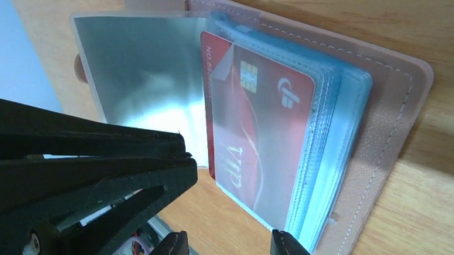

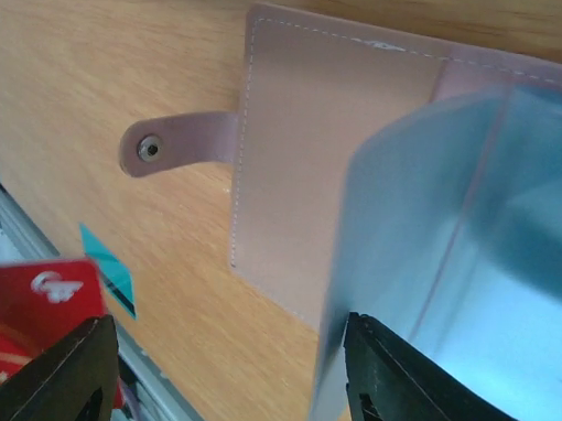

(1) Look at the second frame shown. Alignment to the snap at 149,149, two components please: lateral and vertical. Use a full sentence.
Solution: To line the gripper up with the snap at 149,149, it should move 2.9 cm to the left and 1.8 cm up.
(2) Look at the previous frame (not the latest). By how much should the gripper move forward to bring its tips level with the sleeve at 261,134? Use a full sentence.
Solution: The forward offset of the sleeve at 261,134 from the gripper's fingertips along the tool axis is 4.0 cm.
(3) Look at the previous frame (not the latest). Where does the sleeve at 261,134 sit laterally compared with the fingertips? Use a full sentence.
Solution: Relative to the jaws, the side-to-side position of the sleeve at 261,134 is 1.3 cm to the right.
